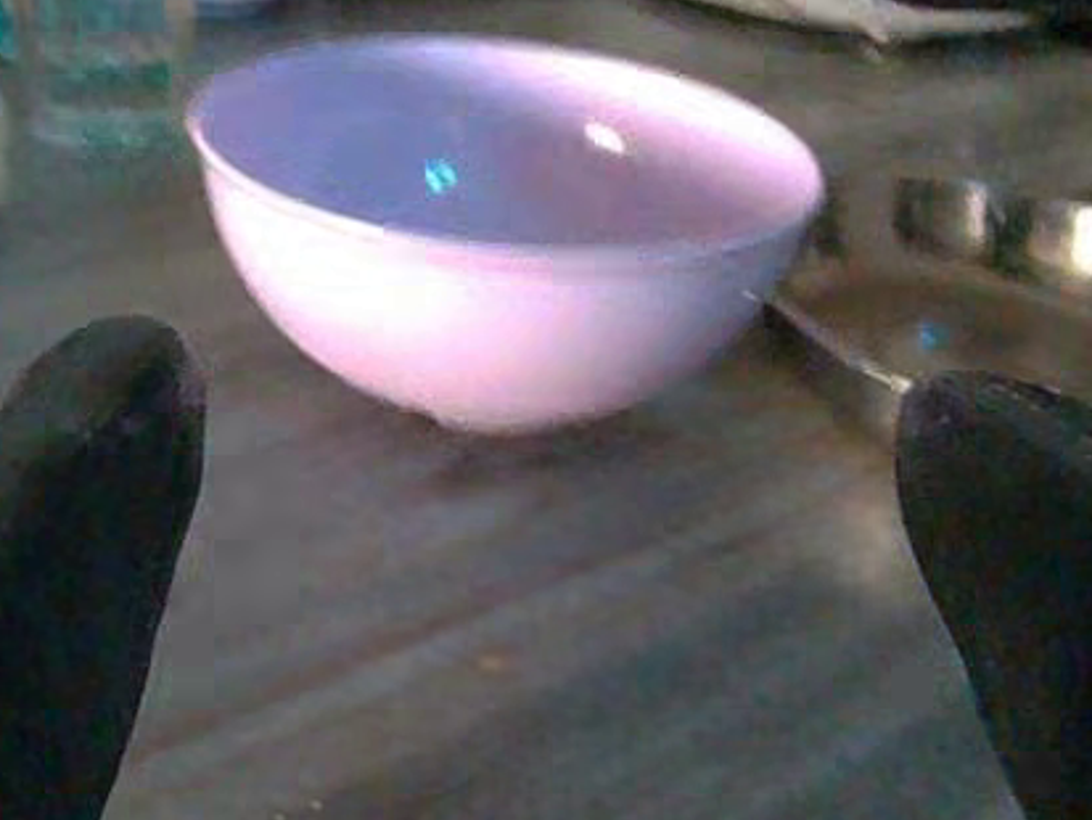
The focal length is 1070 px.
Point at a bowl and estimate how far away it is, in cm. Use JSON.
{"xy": [577, 210], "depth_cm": 29.8}
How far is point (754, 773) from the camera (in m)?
0.16
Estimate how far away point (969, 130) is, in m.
0.49
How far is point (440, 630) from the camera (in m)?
0.18
